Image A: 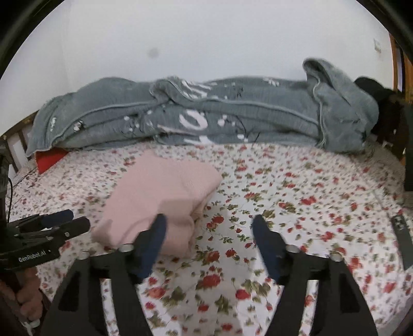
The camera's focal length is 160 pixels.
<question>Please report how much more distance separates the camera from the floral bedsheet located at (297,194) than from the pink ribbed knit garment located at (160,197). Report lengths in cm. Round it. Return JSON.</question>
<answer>{"estimate_cm": 5}</answer>
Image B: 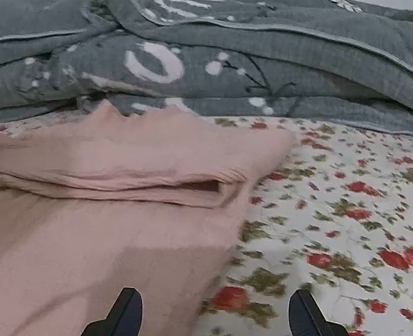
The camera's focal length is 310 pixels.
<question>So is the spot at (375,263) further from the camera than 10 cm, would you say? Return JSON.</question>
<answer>{"estimate": true}</answer>
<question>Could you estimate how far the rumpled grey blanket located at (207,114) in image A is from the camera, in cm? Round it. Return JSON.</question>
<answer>{"estimate_cm": 50}</answer>
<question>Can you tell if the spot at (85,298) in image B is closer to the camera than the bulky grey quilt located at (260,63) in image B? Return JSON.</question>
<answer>{"estimate": true}</answer>
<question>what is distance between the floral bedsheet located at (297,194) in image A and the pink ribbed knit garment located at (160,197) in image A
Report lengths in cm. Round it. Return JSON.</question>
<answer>{"estimate_cm": 27}</answer>
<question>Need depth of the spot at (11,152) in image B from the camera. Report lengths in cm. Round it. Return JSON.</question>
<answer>{"estimate_cm": 32}</answer>
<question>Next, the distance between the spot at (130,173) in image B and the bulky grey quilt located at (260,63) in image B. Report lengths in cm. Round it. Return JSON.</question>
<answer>{"estimate_cm": 26}</answer>
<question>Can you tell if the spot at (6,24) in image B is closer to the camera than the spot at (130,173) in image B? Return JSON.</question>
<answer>{"estimate": false}</answer>
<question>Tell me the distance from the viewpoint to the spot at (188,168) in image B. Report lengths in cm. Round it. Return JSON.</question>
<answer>{"estimate_cm": 25}</answer>
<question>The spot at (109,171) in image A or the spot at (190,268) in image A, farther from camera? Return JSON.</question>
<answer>{"estimate": "spot at (109,171) in image A"}</answer>
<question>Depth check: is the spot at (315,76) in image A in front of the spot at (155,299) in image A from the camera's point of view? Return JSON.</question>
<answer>{"estimate": false}</answer>
